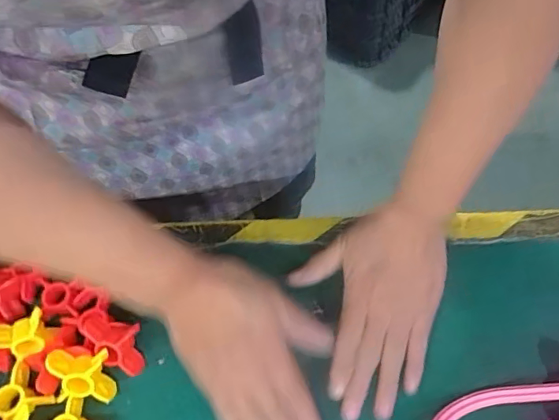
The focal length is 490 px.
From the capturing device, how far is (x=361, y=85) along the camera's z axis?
1.454 metres

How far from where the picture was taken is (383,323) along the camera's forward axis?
386 millimetres

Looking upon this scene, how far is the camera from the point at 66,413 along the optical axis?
0.382 m

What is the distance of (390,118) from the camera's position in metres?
1.452

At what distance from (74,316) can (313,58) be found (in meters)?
0.351

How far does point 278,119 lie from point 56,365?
1.117 ft

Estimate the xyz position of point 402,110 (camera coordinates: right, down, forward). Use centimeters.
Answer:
(37.3, -30.0, 143.5)

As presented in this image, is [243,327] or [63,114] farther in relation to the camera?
[63,114]

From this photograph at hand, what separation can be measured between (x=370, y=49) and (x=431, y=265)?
1146 mm

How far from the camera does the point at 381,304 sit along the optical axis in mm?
389

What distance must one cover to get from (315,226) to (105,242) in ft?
0.654

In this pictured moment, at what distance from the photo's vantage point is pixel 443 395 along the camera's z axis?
0.366m

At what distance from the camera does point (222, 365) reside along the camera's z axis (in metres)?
0.370

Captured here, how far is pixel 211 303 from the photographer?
1.181 ft

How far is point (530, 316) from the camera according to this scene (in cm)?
40.0

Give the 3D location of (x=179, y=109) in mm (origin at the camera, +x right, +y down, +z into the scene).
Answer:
(-91, -93, 461)

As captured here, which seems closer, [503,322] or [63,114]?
[503,322]

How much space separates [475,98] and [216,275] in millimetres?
218

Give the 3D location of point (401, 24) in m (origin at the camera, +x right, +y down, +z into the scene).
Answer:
(0.359, -0.540, 1.389)

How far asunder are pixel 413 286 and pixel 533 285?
4.59 inches

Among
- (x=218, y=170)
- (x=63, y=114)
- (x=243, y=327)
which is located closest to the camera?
(x=243, y=327)

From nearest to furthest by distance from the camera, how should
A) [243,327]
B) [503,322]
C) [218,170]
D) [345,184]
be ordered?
1. [243,327]
2. [503,322]
3. [218,170]
4. [345,184]

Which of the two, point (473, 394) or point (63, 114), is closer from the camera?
point (473, 394)
